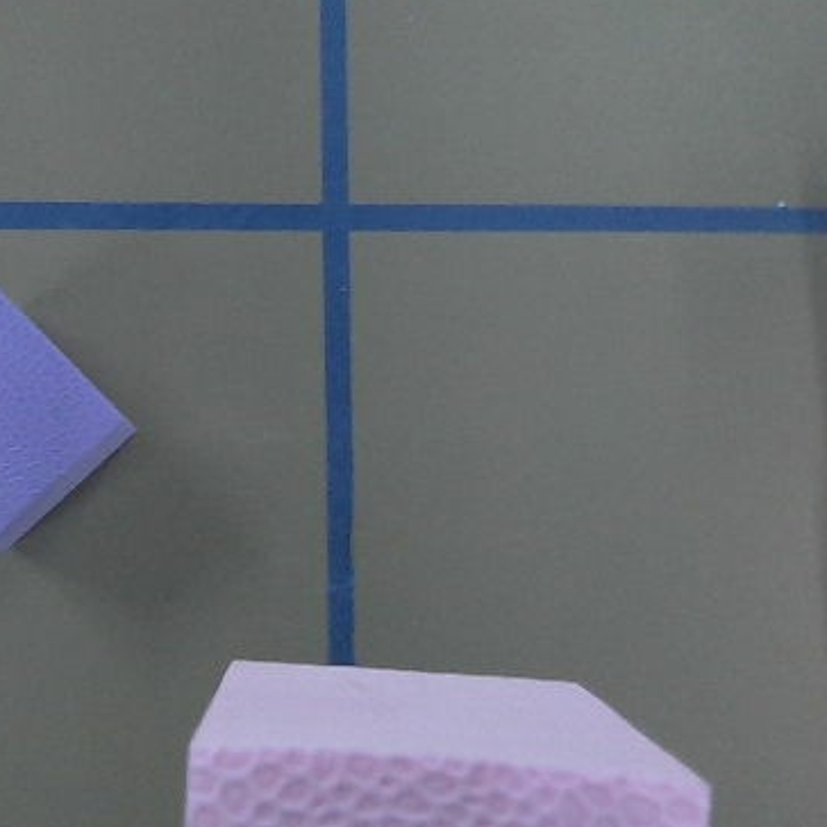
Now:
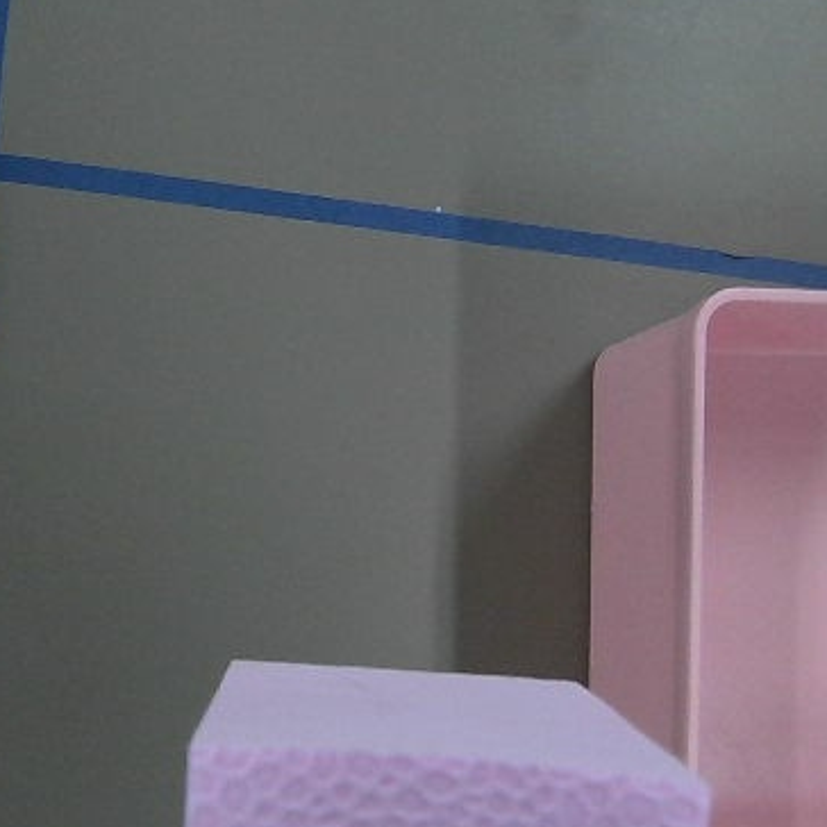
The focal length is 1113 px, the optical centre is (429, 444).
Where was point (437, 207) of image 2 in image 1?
[779, 204]
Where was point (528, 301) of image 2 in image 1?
out of view
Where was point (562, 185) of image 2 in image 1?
out of view
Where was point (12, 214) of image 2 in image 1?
[372, 263]
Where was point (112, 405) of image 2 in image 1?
[491, 441]
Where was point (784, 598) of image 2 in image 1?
out of view
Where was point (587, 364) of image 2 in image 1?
out of view
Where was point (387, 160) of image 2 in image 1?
[724, 163]
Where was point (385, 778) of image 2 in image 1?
moved
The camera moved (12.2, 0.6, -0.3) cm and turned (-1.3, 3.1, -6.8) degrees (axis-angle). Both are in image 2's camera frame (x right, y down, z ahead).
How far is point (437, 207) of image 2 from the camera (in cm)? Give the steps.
Same point in image 1: (779, 204)
Lens distortion: small
Without the rotation = (779, 204) rotated by (1.3, -3.1, 6.8) degrees = (742, 221)
Disparity in x = 742 - 437 = 305 px
Pixels from centre = 742 - 429 = 313 px
Depth = (focal length · move right - pixels from centre · move ahead) / disparity = (1113 · 12.2 - 313 · (-0.3)) / 305 = (13578.6 - (-93.9)) / 305 = 13672.5 / 305 = 44.8 cm
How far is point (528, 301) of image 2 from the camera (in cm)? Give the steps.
Same point in image 1: out of view, so can't triangulate
Estimated depth ≈ 45.1 cm
